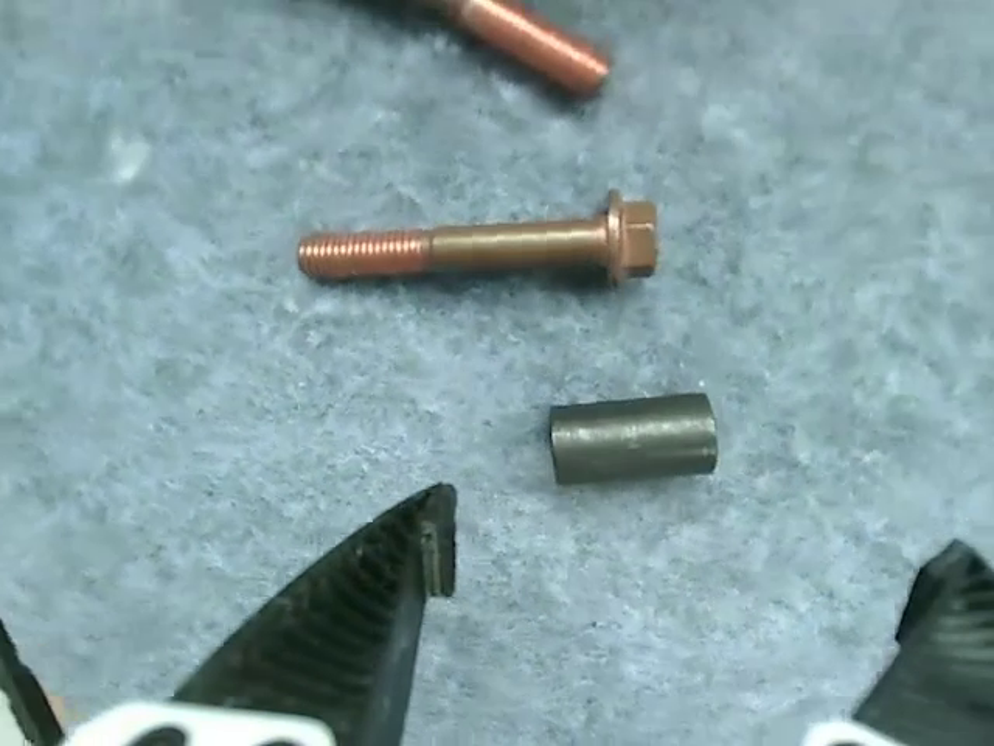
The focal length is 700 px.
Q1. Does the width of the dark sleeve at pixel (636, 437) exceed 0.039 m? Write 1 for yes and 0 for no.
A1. 0

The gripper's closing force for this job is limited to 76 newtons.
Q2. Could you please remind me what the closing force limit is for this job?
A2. The closing force limit is 76 newtons.

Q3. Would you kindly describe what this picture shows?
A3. The picture shows a copper-coloured flanged bolt, part of another copper-coloured threaded piece and a short dark metal cylinder on a mottled surface, with black gripper fingers at the bottom.

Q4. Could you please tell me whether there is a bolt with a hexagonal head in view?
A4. Yes, a bolt with a hexagonal head is in view.

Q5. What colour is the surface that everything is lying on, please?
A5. The surface is a mottled bluish grey.

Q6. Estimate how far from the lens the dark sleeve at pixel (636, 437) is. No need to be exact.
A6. Estimated at 0.14 m.

